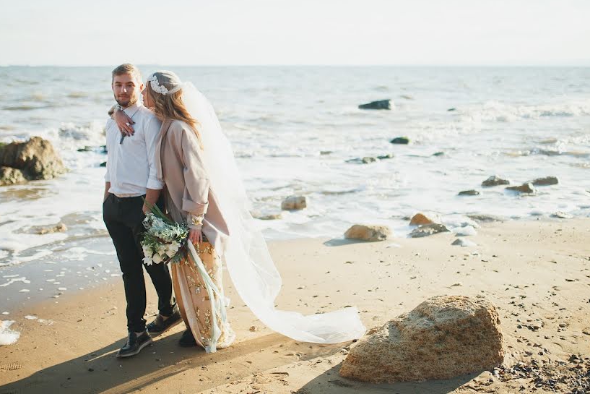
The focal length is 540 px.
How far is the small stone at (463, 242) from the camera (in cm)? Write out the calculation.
Edges: (452, 242), (475, 244)
Actual span ~ 30.6 cm
Span in the image = sqrt((475 - 452)**2 + (244 - 242)**2) = 23 px
Depth = focal length * actual span / span in the image = 540 * 30.6 / 23 = 718.4 cm
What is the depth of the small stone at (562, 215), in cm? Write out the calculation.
Edges: (552, 213), (572, 217)
Actual span ~ 30.9 cm
Span in the image = sqrt((572 - 552)**2 + (217 - 213)**2) = 20 px
Depth = focal length * actual span / span in the image = 540 * 30.9 / 20 = 834.3 cm
